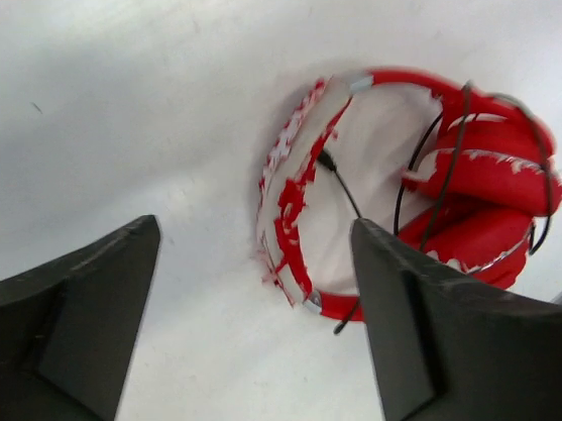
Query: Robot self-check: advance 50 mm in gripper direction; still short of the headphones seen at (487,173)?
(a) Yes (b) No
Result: a
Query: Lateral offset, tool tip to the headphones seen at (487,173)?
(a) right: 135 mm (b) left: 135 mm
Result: a
